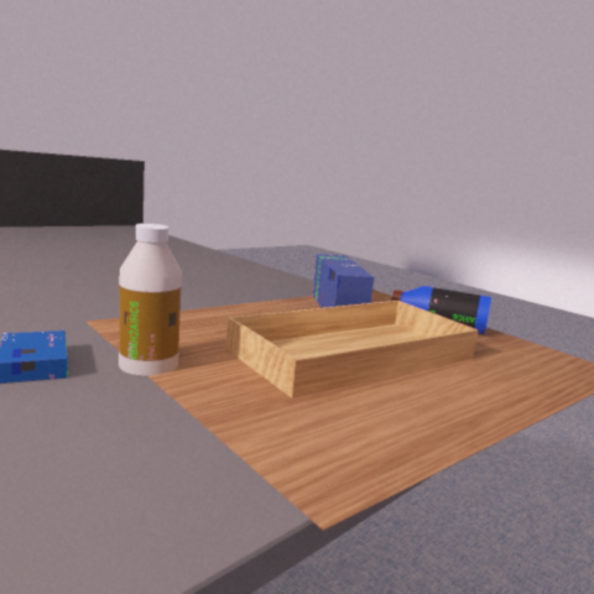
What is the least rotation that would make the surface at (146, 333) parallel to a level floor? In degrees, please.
90 degrees.
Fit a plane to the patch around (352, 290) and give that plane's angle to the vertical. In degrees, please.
0 degrees.
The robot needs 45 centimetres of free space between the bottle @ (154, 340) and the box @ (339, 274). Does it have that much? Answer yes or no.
No.
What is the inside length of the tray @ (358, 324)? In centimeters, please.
27 centimetres.
